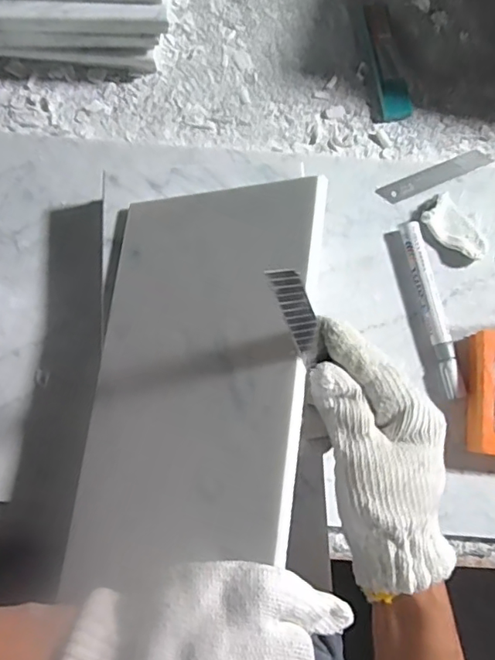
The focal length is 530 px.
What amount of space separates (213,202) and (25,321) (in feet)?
0.639

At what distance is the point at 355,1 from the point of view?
497 millimetres

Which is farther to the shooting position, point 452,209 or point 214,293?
point 452,209

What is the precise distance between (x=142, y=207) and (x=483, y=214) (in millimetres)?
284

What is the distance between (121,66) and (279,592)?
443 mm

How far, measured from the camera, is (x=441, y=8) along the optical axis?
19.52 inches

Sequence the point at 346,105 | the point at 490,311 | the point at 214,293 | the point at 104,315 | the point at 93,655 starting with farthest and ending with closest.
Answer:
the point at 346,105
the point at 490,311
the point at 104,315
the point at 214,293
the point at 93,655

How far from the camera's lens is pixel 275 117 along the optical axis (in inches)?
18.61

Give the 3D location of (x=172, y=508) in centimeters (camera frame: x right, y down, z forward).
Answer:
(-4.3, 10.2, 30.2)

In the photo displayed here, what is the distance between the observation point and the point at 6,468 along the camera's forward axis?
0.404m

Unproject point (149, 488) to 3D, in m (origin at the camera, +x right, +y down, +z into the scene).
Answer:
(-0.058, 0.094, 0.313)

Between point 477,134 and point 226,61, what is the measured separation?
0.239 meters

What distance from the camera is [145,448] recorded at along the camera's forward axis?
32.3cm

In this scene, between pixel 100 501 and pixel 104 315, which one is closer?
pixel 100 501

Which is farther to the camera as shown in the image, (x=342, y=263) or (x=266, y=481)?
(x=342, y=263)

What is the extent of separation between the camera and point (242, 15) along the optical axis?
494 mm

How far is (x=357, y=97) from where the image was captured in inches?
18.78

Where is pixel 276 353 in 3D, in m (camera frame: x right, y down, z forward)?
(0.016, 0.013, 0.292)

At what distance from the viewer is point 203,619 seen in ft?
0.812

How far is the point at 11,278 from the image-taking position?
42.9cm

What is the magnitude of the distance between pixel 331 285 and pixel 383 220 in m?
0.074

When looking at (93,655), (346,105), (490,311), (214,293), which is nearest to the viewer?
(93,655)

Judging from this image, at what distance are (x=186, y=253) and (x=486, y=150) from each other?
304 mm
